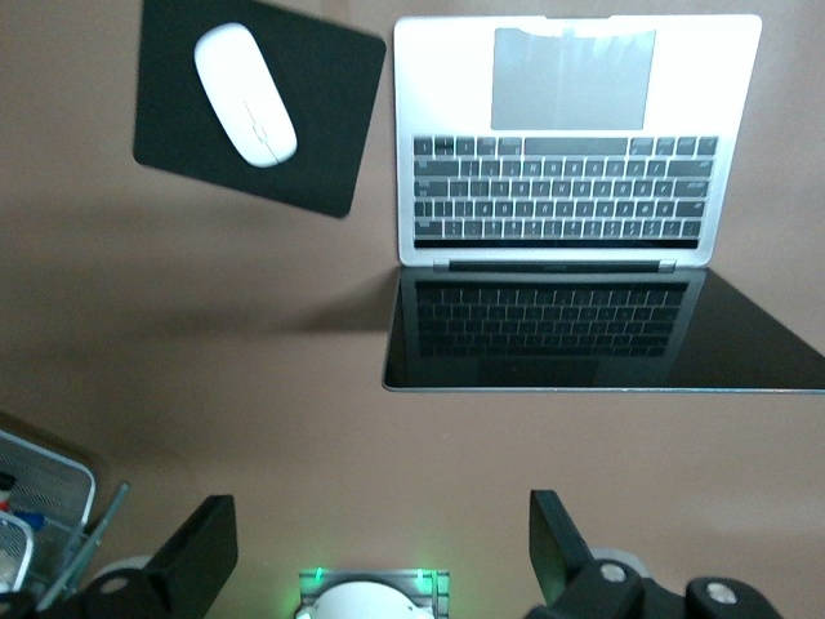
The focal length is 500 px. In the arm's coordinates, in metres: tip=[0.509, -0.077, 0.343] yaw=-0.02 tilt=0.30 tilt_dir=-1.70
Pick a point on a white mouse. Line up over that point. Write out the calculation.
White mouse: pixel (245, 97)
Going straight down, the gripper lands at: (416, 245)
Offset right in the image ≈ -0.142 m
Offset up in the image ≈ 0.133 m
Image right, in the arm's axes = (cos(yaw), sin(yaw)) = (cos(-0.02), sin(-0.02)) = (1.000, -0.020)
Image up, in the arm's axes = (-sin(yaw), cos(yaw)) = (0.020, 1.000)
Move = offset right × image right + offset up × image up = -0.142 × (1.000, -0.020) + 0.133 × (0.020, 1.000) = (-0.139, 0.136) m
New position = tip + move = (0.509, -0.077) + (-0.139, 0.136) = (0.370, 0.059) m
Length of the move = √((-0.139)² + 0.136²) = 0.194 m
Lined up already (within 0.02 m)? 0.194 ≥ 0.02, so no
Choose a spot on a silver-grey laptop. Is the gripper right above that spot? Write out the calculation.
Silver-grey laptop: pixel (562, 141)
Going straight down, the gripper lands at: (416, 245)
Offset right in the image ≈ 0.131 m
Offset up in the image ≈ 0.094 m
Image right, in the arm's axes = (cos(yaw), sin(yaw)) = (cos(-0.02), sin(-0.02)) = (1.000, -0.020)
Image up, in the arm's axes = (-sin(yaw), cos(yaw)) = (0.020, 1.000)
Move = offset right × image right + offset up × image up = 0.131 × (1.000, -0.020) + 0.094 × (0.020, 1.000) = (0.133, 0.091) m
New position = tip + move = (0.509, -0.077) + (0.133, 0.091) = (0.642, 0.014) m
Length of the move = √(0.133² + 0.091²) = 0.161 m
Lined up (within 0.02 m)? 0.161 ≥ 0.02, so no
